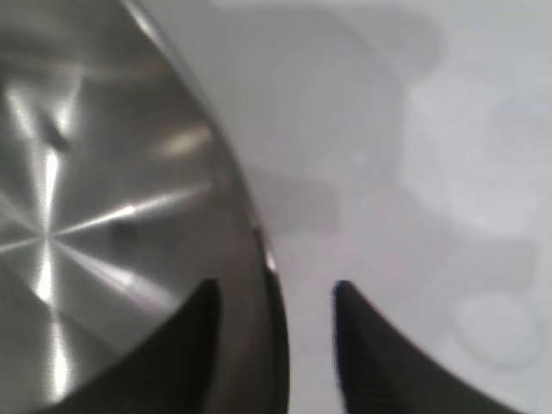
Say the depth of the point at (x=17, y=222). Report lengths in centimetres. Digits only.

20.2

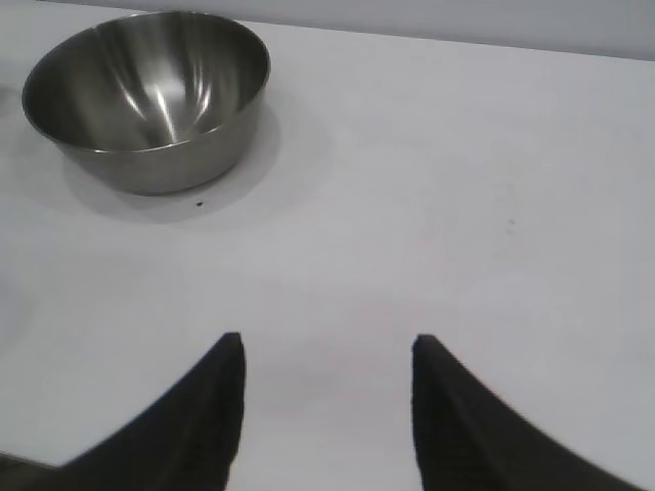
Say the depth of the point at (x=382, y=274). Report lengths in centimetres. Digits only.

38.9

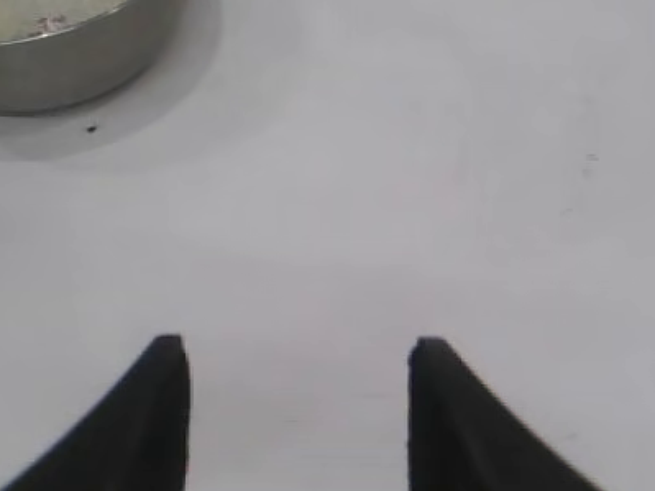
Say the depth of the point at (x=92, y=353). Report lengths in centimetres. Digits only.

35.4

